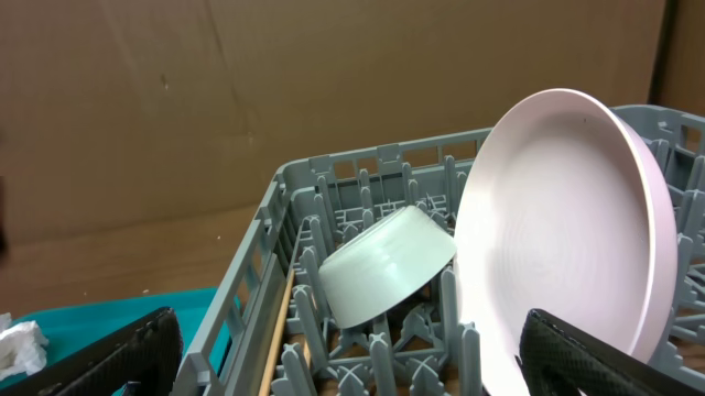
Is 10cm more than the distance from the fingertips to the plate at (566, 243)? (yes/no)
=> No.
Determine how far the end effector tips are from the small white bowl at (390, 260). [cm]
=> ~14.7cm.
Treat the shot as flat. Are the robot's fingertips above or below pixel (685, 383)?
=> Above.
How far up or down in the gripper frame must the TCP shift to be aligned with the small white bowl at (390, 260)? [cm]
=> Down by 6.7cm.
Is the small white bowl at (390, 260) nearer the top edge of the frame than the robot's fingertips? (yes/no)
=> Yes.
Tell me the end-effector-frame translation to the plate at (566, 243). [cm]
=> Right by 12.8cm, down by 4.1cm, forward by 10.8cm.
